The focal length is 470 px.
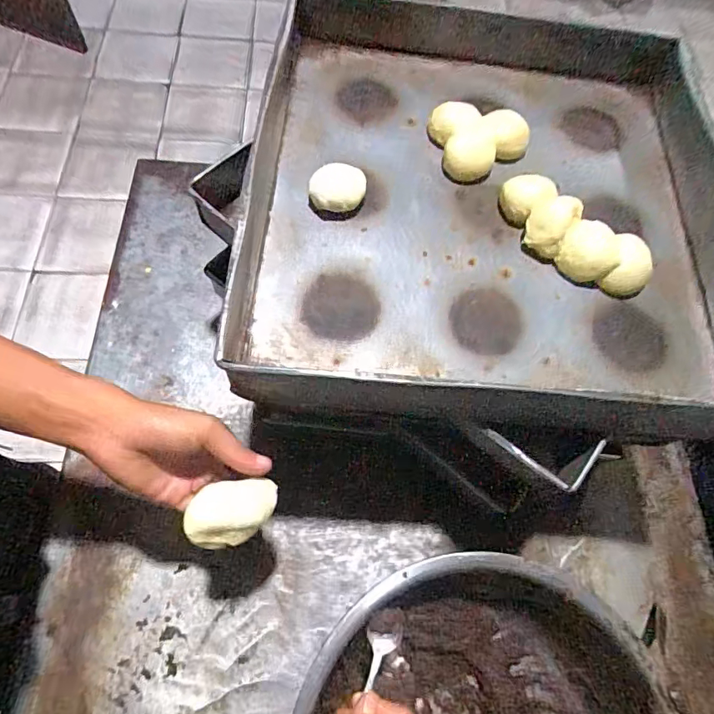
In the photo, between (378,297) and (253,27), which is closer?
(378,297)

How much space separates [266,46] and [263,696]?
2.15 meters

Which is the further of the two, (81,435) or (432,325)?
(432,325)

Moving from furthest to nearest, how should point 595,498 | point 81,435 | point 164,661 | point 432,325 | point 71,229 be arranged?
1. point 71,229
2. point 595,498
3. point 164,661
4. point 432,325
5. point 81,435

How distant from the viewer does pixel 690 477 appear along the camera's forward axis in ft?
2.08

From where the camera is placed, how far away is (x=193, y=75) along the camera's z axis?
1978 mm

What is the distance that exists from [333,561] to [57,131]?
198.1 cm

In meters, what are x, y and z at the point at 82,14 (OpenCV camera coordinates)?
(-1.159, -1.448, 2.006)

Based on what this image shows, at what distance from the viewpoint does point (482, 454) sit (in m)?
0.45

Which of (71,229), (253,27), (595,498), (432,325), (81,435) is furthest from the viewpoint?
(253,27)

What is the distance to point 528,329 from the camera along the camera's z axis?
1.413ft

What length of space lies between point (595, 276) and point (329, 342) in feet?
0.84

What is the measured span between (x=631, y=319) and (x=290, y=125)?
0.40 metres

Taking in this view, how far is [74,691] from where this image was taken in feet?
1.61

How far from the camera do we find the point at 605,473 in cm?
61.1

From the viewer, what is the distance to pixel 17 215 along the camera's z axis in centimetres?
157.0

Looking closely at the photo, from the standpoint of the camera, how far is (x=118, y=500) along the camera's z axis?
56.5 centimetres

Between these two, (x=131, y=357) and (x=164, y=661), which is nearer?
(x=164, y=661)

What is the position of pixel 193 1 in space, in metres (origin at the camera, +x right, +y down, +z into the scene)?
(-0.720, -1.562, 2.082)

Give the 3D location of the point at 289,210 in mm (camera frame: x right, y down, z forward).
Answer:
(-64, -140, 455)

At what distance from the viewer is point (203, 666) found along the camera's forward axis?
1.677 feet

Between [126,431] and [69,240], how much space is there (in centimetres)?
146.8

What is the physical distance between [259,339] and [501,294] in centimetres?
22.6
